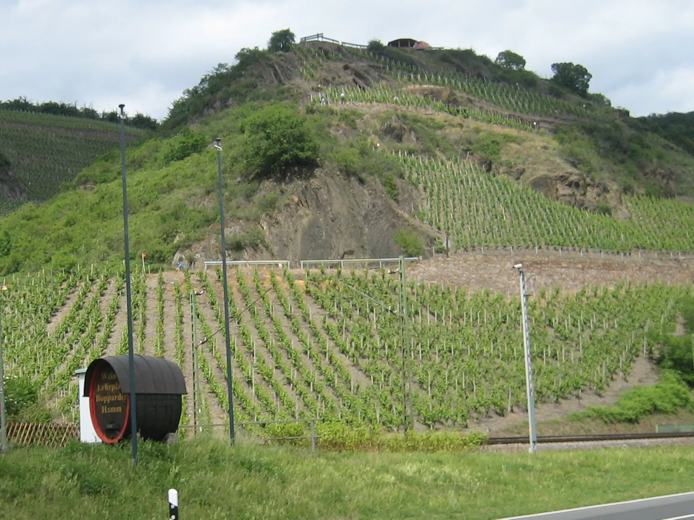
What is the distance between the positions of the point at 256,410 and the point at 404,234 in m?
27.3

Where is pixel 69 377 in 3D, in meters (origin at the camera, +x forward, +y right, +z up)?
(43.20, -12.74, -5.41)

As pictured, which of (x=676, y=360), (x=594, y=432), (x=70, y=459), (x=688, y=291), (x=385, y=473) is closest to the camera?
(x=70, y=459)

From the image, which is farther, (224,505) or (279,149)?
(279,149)

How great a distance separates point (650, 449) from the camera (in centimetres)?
3186

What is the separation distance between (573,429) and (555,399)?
2.96 meters

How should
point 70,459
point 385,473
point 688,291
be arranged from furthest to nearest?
point 688,291
point 385,473
point 70,459

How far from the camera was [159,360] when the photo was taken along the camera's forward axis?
2362 cm

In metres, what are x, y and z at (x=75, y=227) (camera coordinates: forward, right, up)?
(70.47, -20.32, 2.45)

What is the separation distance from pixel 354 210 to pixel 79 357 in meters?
26.7

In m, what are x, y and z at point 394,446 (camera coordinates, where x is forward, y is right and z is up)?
(30.55, 1.53, -6.05)

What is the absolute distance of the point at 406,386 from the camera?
43.8m

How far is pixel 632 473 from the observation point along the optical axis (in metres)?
27.5

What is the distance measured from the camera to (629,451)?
3100 centimetres

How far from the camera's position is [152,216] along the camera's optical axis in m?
66.7

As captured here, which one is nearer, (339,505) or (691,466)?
(339,505)

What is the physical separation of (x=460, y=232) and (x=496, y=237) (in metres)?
2.85

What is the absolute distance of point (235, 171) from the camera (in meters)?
70.4

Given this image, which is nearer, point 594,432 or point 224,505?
point 224,505

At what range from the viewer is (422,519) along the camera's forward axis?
67.8 ft

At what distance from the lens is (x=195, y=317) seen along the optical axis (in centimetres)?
4955

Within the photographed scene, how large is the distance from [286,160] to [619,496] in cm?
4696

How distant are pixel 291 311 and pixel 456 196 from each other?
95.8ft
